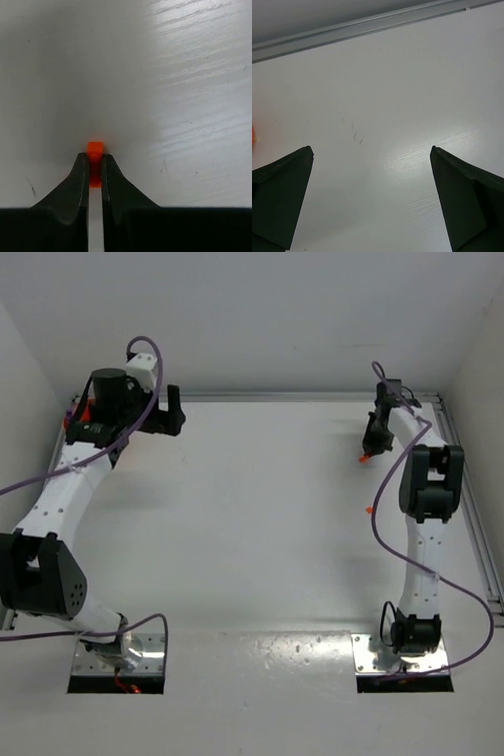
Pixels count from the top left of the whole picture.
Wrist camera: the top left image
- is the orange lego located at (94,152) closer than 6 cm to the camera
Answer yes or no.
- no
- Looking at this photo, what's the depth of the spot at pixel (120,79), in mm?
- about 131 mm
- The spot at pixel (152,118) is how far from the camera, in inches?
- about 5.5 in
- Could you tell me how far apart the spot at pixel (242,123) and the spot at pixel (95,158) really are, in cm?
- about 7.8 cm
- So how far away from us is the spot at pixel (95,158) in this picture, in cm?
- about 13.4 cm
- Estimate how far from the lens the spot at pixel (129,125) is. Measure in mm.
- about 142 mm
